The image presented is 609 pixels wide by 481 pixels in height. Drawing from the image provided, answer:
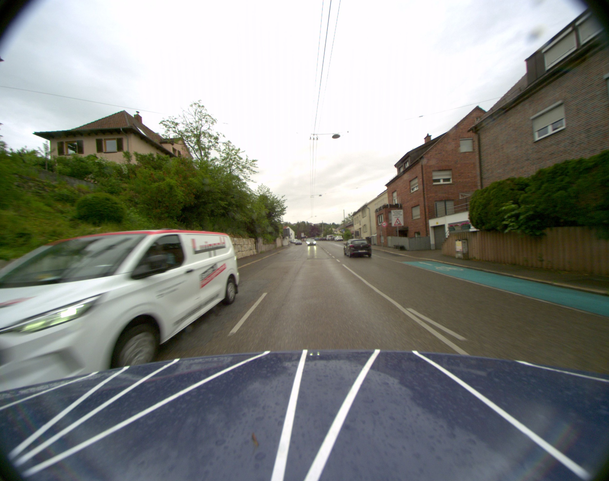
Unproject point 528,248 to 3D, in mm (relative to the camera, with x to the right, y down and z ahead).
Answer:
(9262, 225, 8894)

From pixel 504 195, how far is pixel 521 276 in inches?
136

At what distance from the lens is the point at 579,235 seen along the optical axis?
23.8ft

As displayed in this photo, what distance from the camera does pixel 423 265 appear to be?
41.9 ft

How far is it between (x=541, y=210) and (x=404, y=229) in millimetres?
17655

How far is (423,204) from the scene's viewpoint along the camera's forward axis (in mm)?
20604

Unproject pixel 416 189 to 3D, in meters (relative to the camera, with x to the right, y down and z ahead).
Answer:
(11.61, -5.61, 22.48)

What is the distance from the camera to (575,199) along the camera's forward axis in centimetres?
677

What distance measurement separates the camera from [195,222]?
15894 millimetres

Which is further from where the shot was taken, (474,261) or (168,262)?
(474,261)

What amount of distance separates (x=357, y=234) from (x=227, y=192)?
110 ft

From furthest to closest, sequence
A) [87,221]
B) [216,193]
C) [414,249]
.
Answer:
[414,249], [216,193], [87,221]

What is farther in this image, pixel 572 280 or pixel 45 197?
pixel 45 197

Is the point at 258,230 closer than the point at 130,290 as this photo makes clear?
No

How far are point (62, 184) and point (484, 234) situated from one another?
20712 millimetres

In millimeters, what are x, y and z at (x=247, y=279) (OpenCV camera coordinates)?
(-2714, 1732, 10031)

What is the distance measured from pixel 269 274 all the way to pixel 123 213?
22.7 feet

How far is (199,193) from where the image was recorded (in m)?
15.0

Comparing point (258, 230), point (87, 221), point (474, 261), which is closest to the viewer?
point (87, 221)

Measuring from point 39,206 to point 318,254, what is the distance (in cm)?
1924

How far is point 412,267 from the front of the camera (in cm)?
1181

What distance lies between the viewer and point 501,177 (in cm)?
1259

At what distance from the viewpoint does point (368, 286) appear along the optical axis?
25.4 feet
